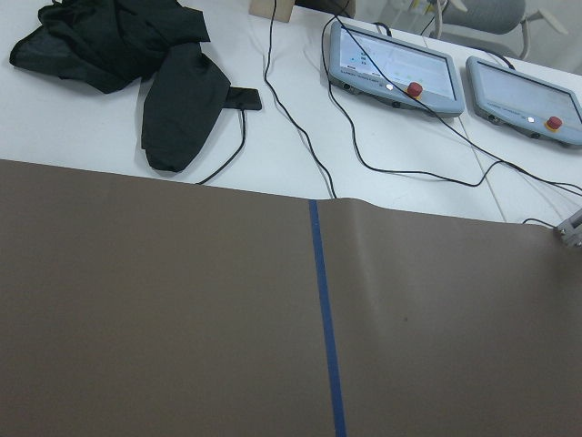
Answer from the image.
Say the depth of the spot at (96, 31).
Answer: about 0.636 meters
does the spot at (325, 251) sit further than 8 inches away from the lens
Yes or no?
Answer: yes
